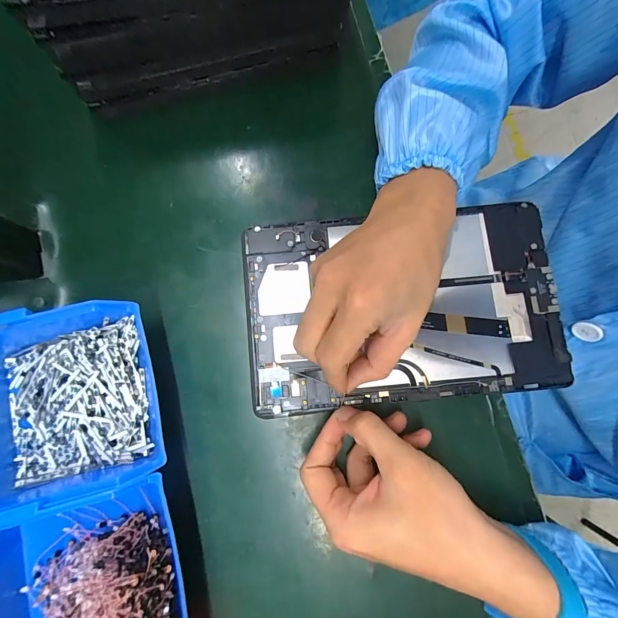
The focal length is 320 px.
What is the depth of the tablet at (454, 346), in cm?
25.4
